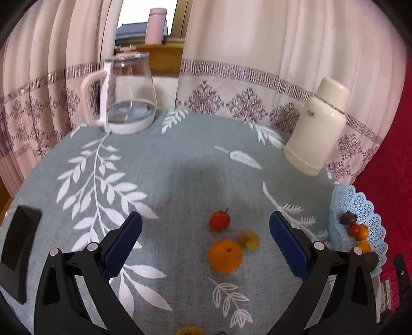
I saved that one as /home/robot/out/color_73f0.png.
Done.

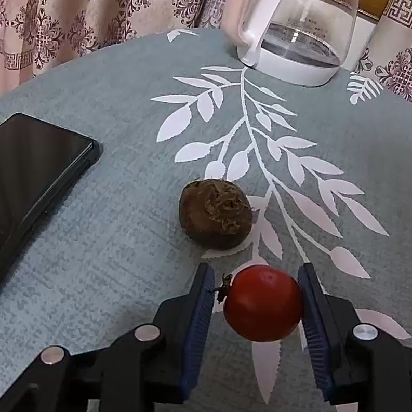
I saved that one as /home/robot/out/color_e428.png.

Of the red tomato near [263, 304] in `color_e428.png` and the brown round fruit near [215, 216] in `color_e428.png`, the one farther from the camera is the brown round fruit.
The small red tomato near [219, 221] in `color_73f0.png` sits 19.3 cm from the camera.
